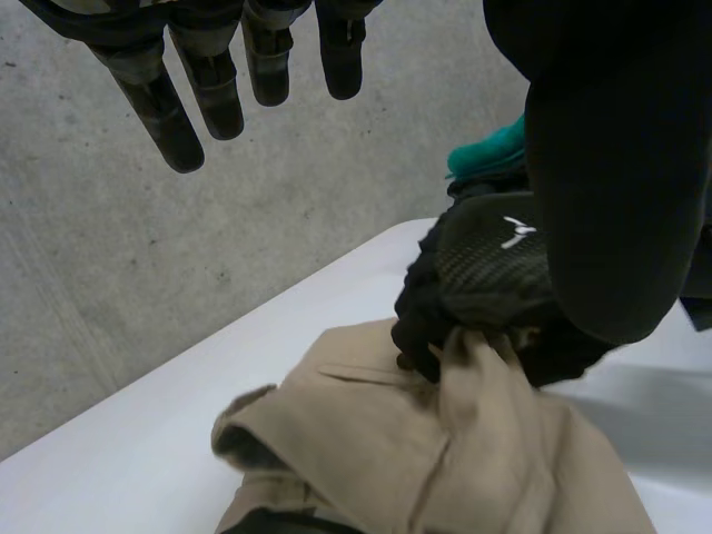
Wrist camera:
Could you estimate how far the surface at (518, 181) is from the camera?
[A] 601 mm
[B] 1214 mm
[A]
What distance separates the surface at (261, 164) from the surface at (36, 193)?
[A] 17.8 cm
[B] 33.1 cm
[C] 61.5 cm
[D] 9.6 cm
[B]
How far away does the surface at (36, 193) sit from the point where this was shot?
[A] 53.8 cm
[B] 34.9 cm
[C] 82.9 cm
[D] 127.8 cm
[A]
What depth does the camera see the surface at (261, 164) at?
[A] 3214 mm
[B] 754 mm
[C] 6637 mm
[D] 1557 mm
[B]
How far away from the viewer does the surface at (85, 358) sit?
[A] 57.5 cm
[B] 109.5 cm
[A]
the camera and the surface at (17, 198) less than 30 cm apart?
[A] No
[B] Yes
[A]
